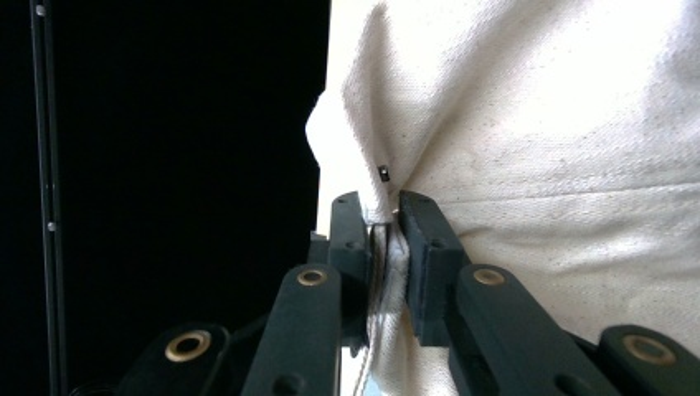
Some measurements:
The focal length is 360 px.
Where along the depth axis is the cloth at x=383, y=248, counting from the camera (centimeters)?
9.4 centimeters.

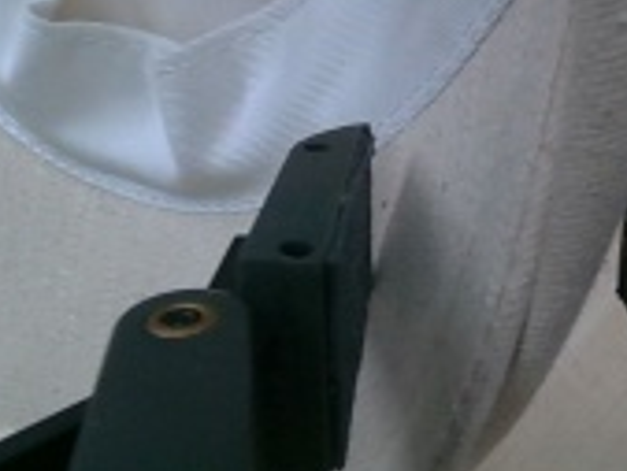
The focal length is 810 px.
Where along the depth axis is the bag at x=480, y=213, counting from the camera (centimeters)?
10.0 centimeters.

